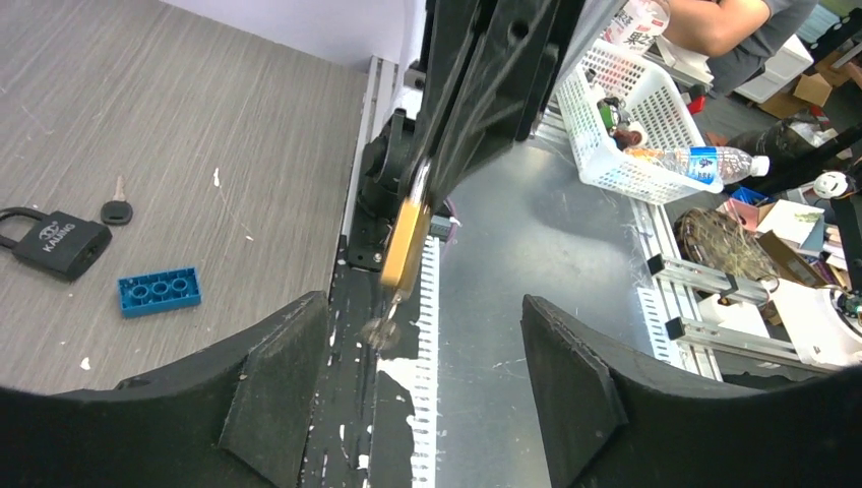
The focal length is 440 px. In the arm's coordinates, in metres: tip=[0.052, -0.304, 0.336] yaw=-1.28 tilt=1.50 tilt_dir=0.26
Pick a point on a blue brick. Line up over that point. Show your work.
Blue brick: at (157, 292)
Spot straight below the gripper: (303, 461)
Offset right in the image ≈ -0.160 m
Offset up in the image ≈ 0.135 m
Image right, in the arm's axes = (cos(yaw), sin(yaw)) = (cos(-1.28), sin(-1.28)) = (0.287, -0.958)
Image up, in the arm's axes = (-sin(yaw), cos(yaw)) = (0.958, 0.287)
Move = offset right * image right + offset up * image up = -0.160 * (0.287, -0.958) + 0.135 * (0.958, 0.287) = (0.083, 0.192) m
Target = tip + move = (0.052, -0.304) + (0.083, 0.192) = (0.135, -0.112) m
Distance to move = sqrt(0.083^2 + 0.192^2) = 0.209 m
Already lined up (within 0.02 m)? 0.209 >= 0.02, so no
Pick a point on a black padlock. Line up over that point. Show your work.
Black padlock: at (64, 243)
Spot straight below the gripper: (303, 461)
Offset right in the image ≈ -0.240 m
Offset up in the image ≈ 0.157 m
Image right, in the arm's axes = (cos(yaw), sin(yaw)) = (cos(-1.28), sin(-1.28)) = (0.287, -0.958)
Image up, in the arm's axes = (-sin(yaw), cos(yaw)) = (0.958, 0.287)
Move = offset right * image right + offset up * image up = -0.240 * (0.287, -0.958) + 0.157 * (0.958, 0.287) = (0.082, 0.275) m
Target = tip + move = (0.052, -0.304) + (0.082, 0.275) = (0.134, -0.029) m
Distance to move = sqrt(0.082^2 + 0.275^2) = 0.287 m
Already lined up (within 0.02 m)? 0.287 >= 0.02, so no
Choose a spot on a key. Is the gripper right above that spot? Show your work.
Key: at (118, 212)
Spot straight below the gripper: (303, 461)
Offset right in the image ≈ -0.221 m
Offset up in the image ≈ 0.213 m
Image right, in the arm's axes = (cos(yaw), sin(yaw)) = (cos(-1.28), sin(-1.28)) = (0.287, -0.958)
Image up, in the arm's axes = (-sin(yaw), cos(yaw)) = (0.958, 0.287)
Move = offset right * image right + offset up * image up = -0.221 * (0.287, -0.958) + 0.213 * (0.958, 0.287) = (0.141, 0.273) m
Target = tip + move = (0.052, -0.304) + (0.141, 0.273) = (0.193, -0.031) m
Distance to move = sqrt(0.141^2 + 0.273^2) = 0.307 m
Lined up (within 0.02 m)? 0.307 >= 0.02, so no
